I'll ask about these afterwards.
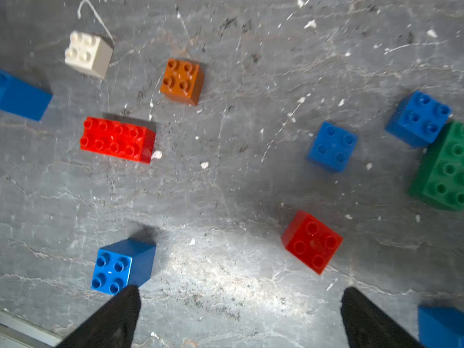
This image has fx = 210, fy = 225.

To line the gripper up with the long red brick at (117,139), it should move 0.122 m left and 0.028 m up.
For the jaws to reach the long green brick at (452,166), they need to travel 0.165 m right, 0.021 m up and 0.090 m forward.
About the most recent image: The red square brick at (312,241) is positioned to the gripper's right.
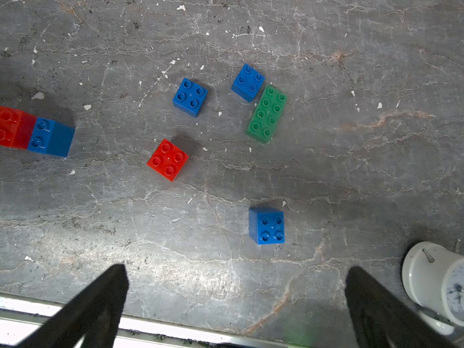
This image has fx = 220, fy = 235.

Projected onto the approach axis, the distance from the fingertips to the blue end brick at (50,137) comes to 0.136 m.
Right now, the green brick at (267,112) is 0.214 m from the gripper tips.
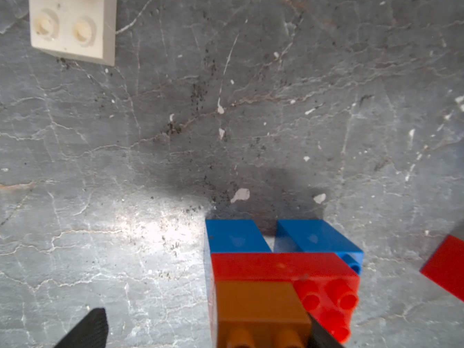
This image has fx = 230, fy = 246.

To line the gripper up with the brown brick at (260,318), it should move 0.019 m right and 0.016 m up.
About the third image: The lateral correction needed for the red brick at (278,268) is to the right.
